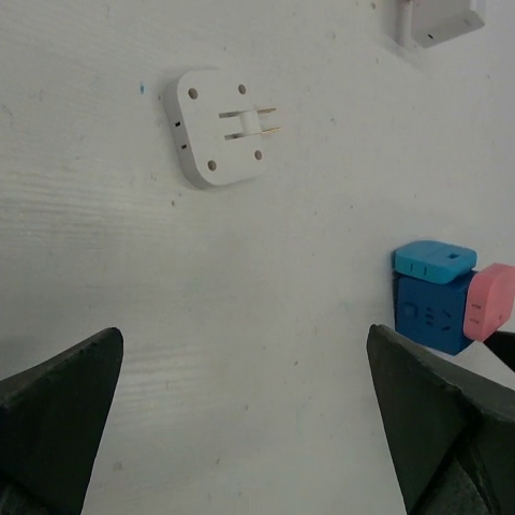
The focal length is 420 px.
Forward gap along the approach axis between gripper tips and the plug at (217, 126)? 13.6 cm.
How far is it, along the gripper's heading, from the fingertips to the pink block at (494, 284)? 12.0 cm.
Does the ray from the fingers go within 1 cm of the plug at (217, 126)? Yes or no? No.
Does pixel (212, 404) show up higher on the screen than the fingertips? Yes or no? No.
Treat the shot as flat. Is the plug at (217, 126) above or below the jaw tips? Above.
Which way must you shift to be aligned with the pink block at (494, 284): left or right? Right.
